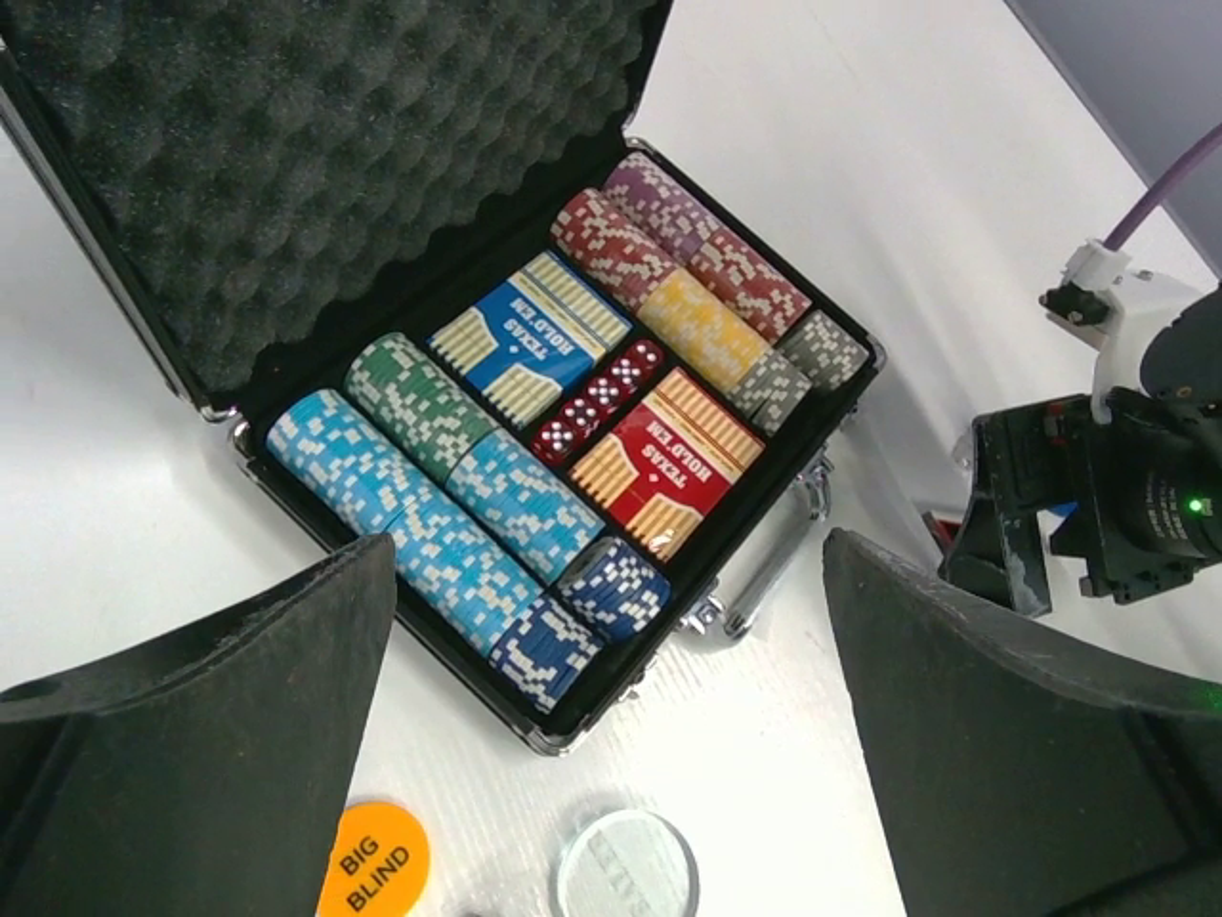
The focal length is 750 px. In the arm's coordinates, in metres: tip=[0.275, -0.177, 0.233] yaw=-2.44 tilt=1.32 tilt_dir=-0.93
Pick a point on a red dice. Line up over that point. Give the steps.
Red dice: pixel (596, 400)
Where the gripper would land: (504, 687)
Offset right in the image ≈ 0.038 m
Offset up in the image ≈ 0.144 m
Image right, in the arm's axes = (cos(yaw), sin(yaw)) = (cos(-2.44), sin(-2.44)) = (-0.764, -0.645)
Image up, in the arm's axes = (-sin(yaw), cos(yaw)) = (0.645, -0.764)
Move = offset right * image right + offset up * image up = 0.038 * (-0.764, -0.645) + 0.144 * (0.645, -0.764) = (0.064, -0.135) m
Target = tip + move = (0.275, -0.177) + (0.064, -0.135) = (0.339, -0.312) m
Distance to move = sqrt(0.064^2 + (-0.135)^2) = 0.149 m
Lined up before the move (within 0.02 m)? 0.149 >= 0.02, so no
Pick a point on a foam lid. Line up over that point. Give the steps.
Foam lid: pixel (327, 172)
Where the gripper would land: (504, 687)
Offset right in the image ≈ -0.090 m
Offset up in the image ≈ 0.173 m
Image right, in the arm's axes = (cos(yaw), sin(yaw)) = (cos(-2.44), sin(-2.44)) = (-0.764, -0.645)
Image up, in the arm's axes = (-sin(yaw), cos(yaw)) = (0.645, -0.764)
Move = offset right * image right + offset up * image up = -0.090 * (-0.764, -0.645) + 0.173 * (0.645, -0.764) = (0.180, -0.074) m
Target = tip + move = (0.275, -0.177) + (0.180, -0.074) = (0.455, -0.251) m
Distance to move = sqrt(0.180^2 + (-0.074)^2) = 0.195 m
Lined up before the move (within 0.02 m)? 0.195 >= 0.02, so no
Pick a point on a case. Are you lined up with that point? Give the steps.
Case: pixel (858, 379)
Where the gripper would land: (504, 687)
Offset right in the image ≈ 0.188 m
Offset up in the image ≈ 0.174 m
Image right, in the arm's axes = (cos(yaw), sin(yaw)) = (cos(-2.44), sin(-2.44)) = (-0.764, -0.645)
Image up, in the arm's axes = (-sin(yaw), cos(yaw)) = (0.645, -0.764)
Move = offset right * image right + offset up * image up = 0.188 * (-0.764, -0.645) + 0.174 * (0.645, -0.764) = (-0.031, -0.254) m
Target = tip + move = (0.275, -0.177) + (-0.031, -0.254) = (0.244, -0.431) m
Distance to move = sqrt((-0.031)^2 + (-0.254)^2) = 0.256 m
Lined up (within 0.02 m)? 0.256 >= 0.02, so no
